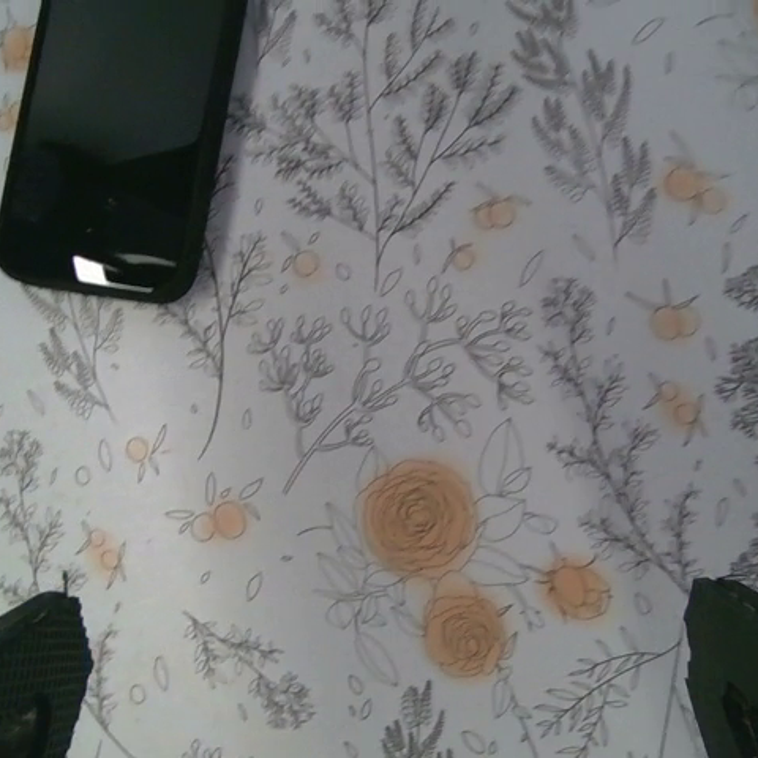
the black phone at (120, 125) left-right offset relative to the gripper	Left: 0.10 m
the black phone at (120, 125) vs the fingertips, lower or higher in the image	Higher
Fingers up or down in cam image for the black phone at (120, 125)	Up
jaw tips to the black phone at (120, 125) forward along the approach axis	0.18 m
